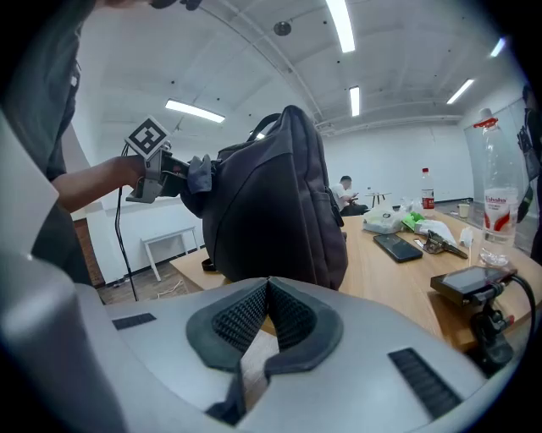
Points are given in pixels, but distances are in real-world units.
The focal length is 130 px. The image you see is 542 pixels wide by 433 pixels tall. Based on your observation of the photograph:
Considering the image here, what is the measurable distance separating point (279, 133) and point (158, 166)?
0.22 metres

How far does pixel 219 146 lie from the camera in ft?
12.59

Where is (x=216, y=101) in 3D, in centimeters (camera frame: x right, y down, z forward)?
(-118.0, -258.5, 222.4)

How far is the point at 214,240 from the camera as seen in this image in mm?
238

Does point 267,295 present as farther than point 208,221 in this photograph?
No

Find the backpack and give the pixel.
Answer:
[272,204]

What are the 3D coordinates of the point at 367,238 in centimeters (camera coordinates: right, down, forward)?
(35.7, 8.4, 39.0)

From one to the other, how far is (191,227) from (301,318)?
9.040 feet

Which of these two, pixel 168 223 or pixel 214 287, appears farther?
pixel 168 223

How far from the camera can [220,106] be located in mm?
2421

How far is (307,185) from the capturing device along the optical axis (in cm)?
18.1

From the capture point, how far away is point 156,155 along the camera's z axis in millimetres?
176

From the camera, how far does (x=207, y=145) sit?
346.7cm

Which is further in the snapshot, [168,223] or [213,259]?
[168,223]

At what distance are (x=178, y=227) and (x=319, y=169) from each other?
11.771 ft

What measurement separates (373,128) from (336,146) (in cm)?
135.5

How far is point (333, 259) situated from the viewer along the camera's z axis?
0.18 m

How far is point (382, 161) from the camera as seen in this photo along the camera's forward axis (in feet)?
9.84
